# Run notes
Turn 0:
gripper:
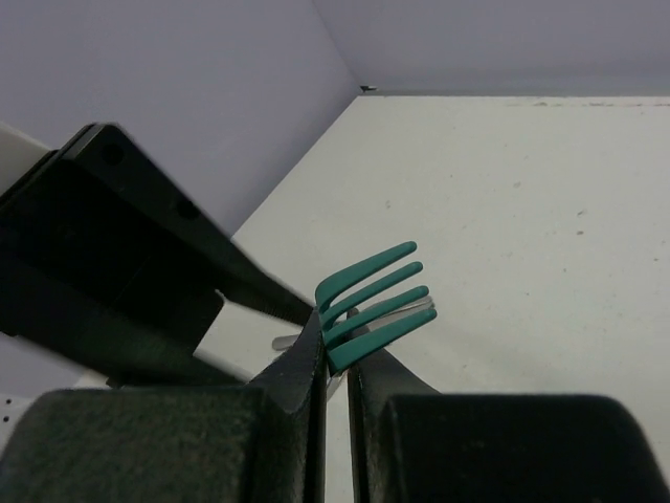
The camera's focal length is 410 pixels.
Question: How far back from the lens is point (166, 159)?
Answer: 28.7 inches

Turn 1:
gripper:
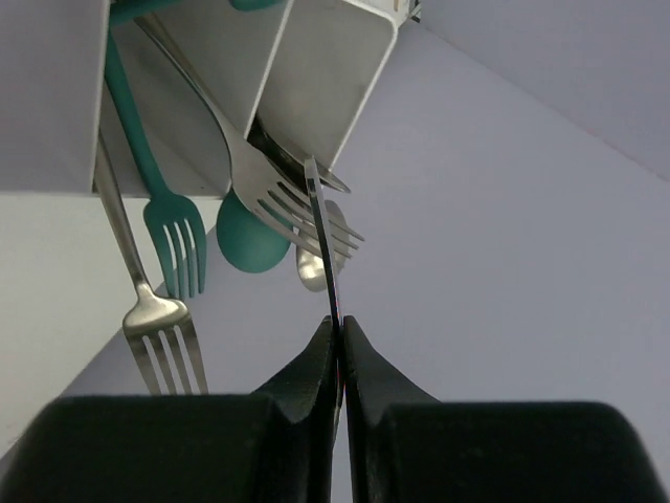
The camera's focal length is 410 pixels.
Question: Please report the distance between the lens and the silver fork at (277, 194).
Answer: 7.2 inches

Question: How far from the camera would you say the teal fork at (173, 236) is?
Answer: 6.6 inches

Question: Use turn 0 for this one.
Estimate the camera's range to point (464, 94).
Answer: 27.6 inches

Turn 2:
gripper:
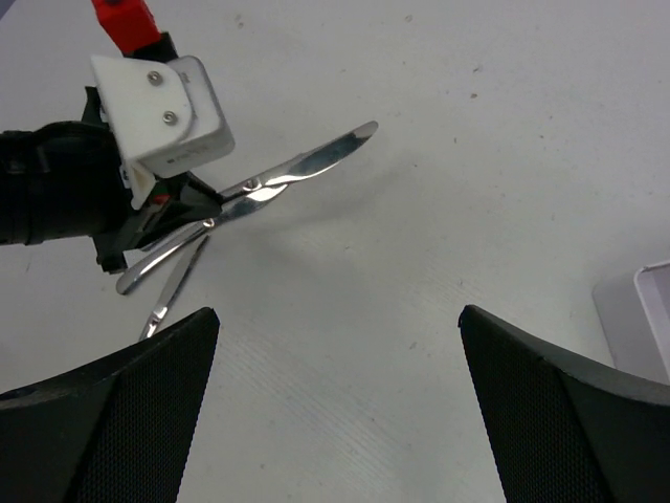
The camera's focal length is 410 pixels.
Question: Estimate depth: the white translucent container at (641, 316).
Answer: 10.1 inches

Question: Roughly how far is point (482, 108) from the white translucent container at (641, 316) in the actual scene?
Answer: 8.5 inches

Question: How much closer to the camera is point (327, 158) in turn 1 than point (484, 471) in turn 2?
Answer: 4.2 inches

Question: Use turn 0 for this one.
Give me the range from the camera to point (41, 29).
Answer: 22.8 inches

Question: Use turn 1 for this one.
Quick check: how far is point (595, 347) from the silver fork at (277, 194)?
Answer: 16.9 inches

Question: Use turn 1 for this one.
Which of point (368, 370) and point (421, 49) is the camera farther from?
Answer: Point (421, 49)

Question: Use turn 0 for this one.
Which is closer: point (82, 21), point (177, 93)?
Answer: Point (82, 21)

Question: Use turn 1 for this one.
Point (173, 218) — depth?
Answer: 6.6 inches

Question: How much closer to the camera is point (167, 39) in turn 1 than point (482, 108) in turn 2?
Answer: 8.5 inches

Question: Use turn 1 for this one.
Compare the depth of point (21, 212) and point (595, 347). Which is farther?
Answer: Point (595, 347)

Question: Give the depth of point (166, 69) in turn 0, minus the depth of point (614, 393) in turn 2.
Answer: 24.3 inches

